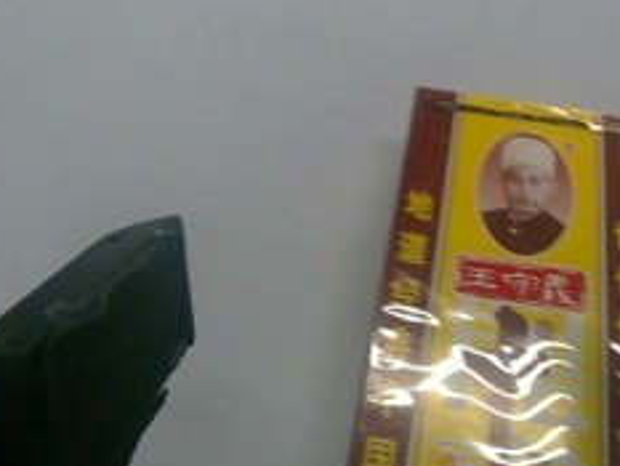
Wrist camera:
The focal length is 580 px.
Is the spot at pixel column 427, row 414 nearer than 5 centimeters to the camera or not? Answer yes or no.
No

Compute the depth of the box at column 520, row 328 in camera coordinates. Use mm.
The camera is 115 millimeters from the box at column 520, row 328.

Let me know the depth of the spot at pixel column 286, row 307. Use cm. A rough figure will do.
Roughly 15 centimeters from the viewpoint.

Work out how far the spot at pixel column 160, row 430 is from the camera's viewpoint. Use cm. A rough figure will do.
14 centimeters.

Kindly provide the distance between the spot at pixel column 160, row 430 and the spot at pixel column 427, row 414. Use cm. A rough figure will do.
~6 centimeters

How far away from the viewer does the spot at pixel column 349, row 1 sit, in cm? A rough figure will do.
Roughly 20 centimeters from the viewpoint.

